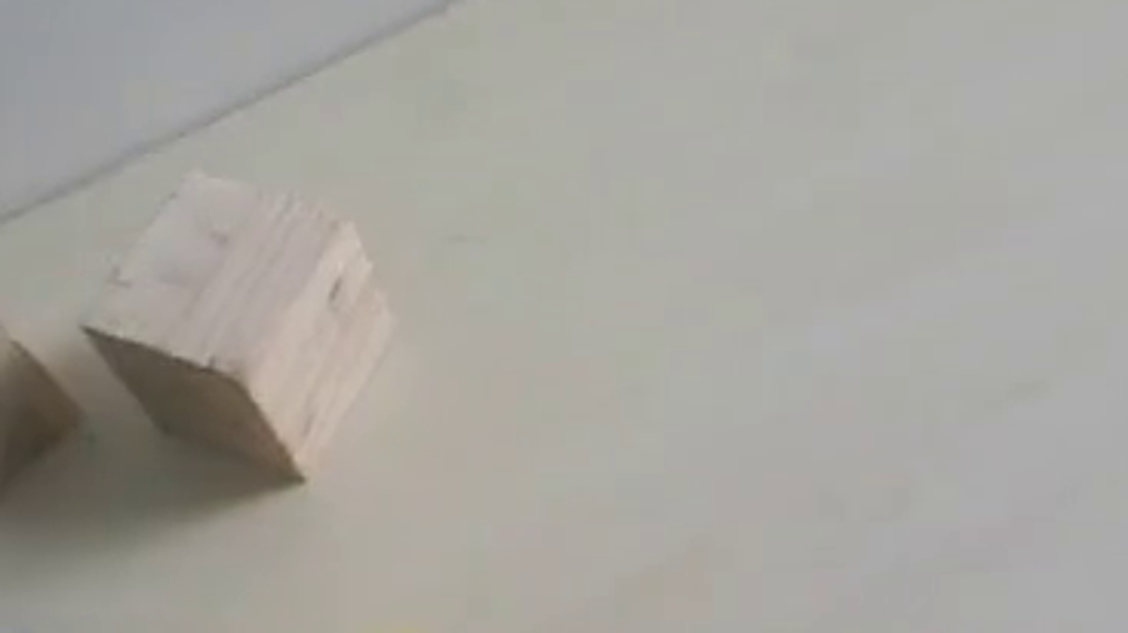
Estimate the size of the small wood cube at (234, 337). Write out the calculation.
True size ~ 7.0 cm
Edges: (178, 434), (312, 203)
Size in pixels = sqrt((312 - 178)**2 + (434 - 203)**2) = 267 px
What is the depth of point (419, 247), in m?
0.422
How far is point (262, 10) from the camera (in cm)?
44.6
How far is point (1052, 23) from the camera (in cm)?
42.4
